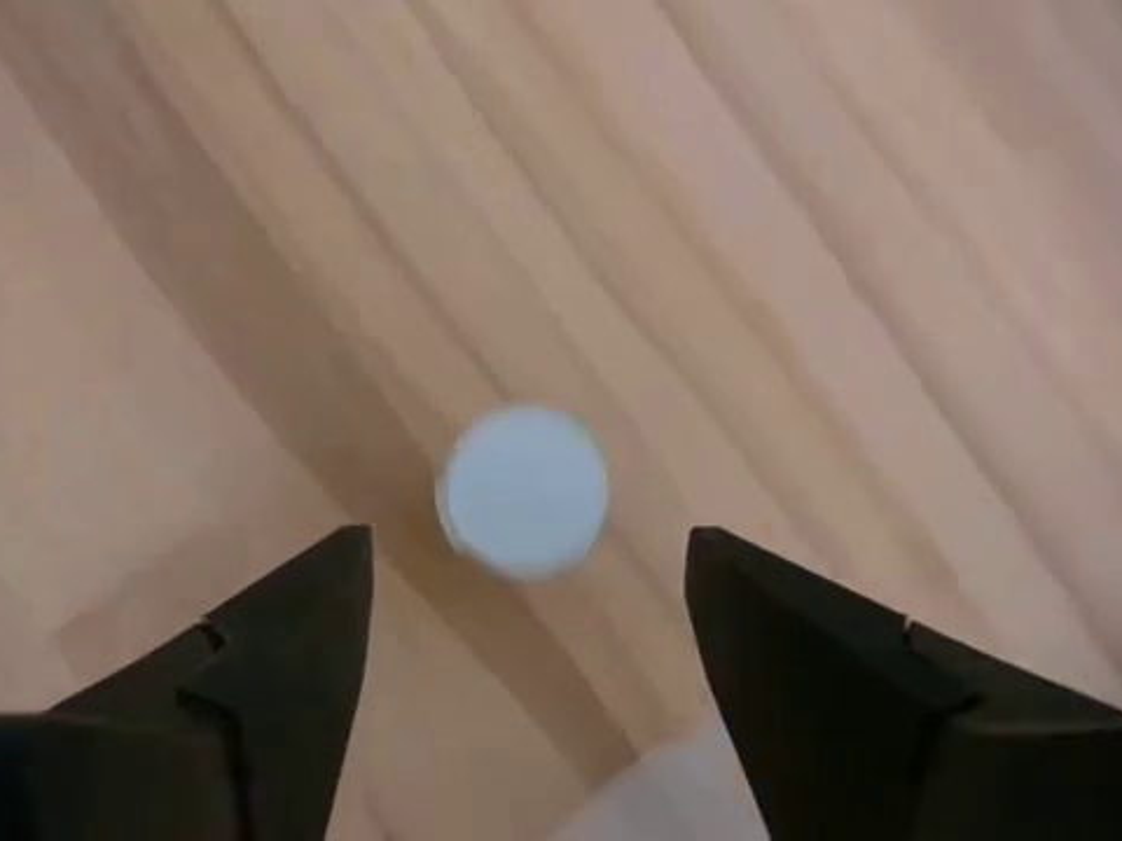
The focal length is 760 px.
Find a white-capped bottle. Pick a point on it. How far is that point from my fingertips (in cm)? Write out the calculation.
Where the fingertips would meet: at (540, 557), depth ≈ 10.9 cm
White-capped bottle: at (520, 494), depth ≈ 11.7 cm
Forward = object depth - fingertip depth = 11.7 - 10.9 = 0.8 cm
Right of the fingertips ≈ -0.2 cm
Down from the fingertips ≈ -0.8 cm
Total distance = √(forward² + right² + down²) = √(0.8² + (-0.2)² + (-0.8)²) = 1.1 cm
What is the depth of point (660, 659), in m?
0.179
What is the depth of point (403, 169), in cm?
18.3
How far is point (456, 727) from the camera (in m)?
0.173
